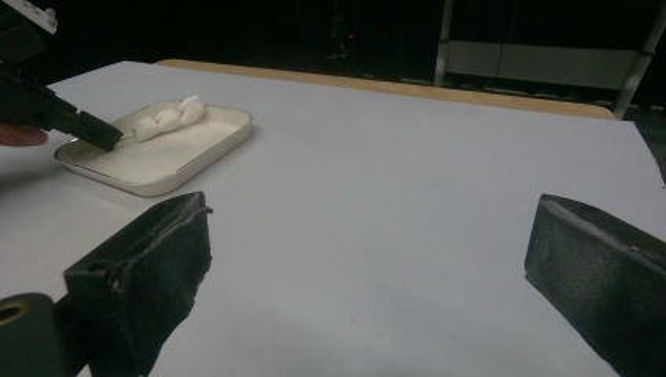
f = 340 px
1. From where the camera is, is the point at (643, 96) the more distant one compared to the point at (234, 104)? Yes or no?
Yes
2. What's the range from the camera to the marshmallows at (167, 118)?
38.3 cm
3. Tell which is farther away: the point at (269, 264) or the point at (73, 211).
The point at (73, 211)
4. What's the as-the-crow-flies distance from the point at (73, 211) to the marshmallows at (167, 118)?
14.6 cm
